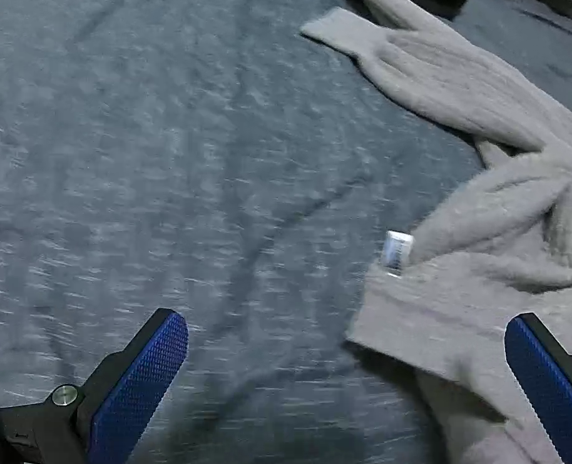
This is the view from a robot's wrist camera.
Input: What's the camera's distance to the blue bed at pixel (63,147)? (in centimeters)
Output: 21.6 cm
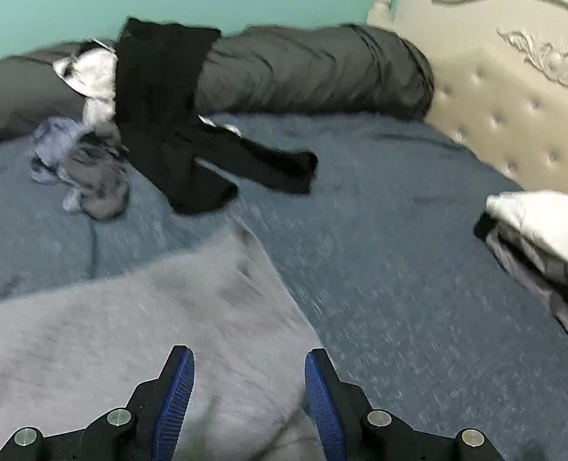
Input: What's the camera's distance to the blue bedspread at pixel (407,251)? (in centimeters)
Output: 43.9 cm
